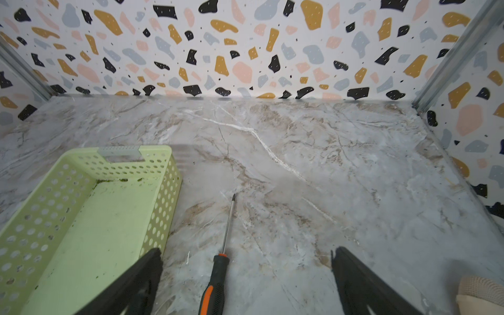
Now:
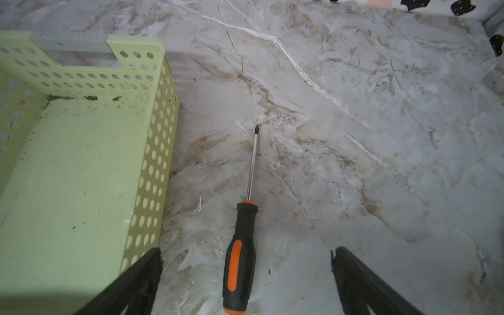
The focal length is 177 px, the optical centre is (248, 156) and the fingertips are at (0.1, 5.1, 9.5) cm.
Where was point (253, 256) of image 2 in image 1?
[222, 300]
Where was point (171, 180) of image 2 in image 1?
[169, 239]
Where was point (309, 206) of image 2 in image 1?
[272, 258]
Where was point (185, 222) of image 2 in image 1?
[175, 273]
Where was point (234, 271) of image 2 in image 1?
[205, 310]
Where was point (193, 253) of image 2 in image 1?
[178, 300]
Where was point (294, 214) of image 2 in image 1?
[259, 265]
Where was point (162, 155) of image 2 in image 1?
[164, 220]
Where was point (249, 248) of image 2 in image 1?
[218, 292]
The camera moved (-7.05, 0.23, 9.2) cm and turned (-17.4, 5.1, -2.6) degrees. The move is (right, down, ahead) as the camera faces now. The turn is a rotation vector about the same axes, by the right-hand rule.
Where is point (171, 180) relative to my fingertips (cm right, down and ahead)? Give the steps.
In image 1: (169, 239)
Lens distortion: small, but non-square pixels can throw off triangulation
Depth by eye ~ 22.4 cm
Right of the camera = (x - centre x) * depth / focal length = (171 - 248) * 22.4 / 177 = -9.7 cm
Down from the camera = (y - centre y) * depth / focal length = (180 - 156) * 22.4 / 177 = 3.0 cm
Offset = (right, down, depth) - fingertips = (-9.7, 3.0, 22.4) - (0.1, 5.1, 9.5) = (-9.8, -2.1, 12.9) cm
Between the fingers? no
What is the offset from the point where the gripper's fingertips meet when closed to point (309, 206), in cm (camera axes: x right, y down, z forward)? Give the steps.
In image 1: (272, 258)
Lens distortion: small
Without the rotation = (272, 258) rotated by (17.4, -5.1, 2.6) degrees = (251, 195)
Parallax in x = 251 - 309 = -58 px
Pixels from centre = 251 - 248 = 3 px
Depth = (focal length * move right - pixels from centre * move ahead) / parallax = (177 * (-7.05) - 3 * 9.2) / (-58) = (-1247.85 - 27.6) / (-58) = -1275.45 / (-58) = 22.0 cm
Right of the camera ~ 7.6 cm
Down from the camera ~ 5.8 cm
Offset = (right, down, depth) - fingertips = (7.6, 5.8, 22.0) - (0.1, 5.1, 9.5) = (7.5, 0.7, 12.5) cm
Between the fingers? no
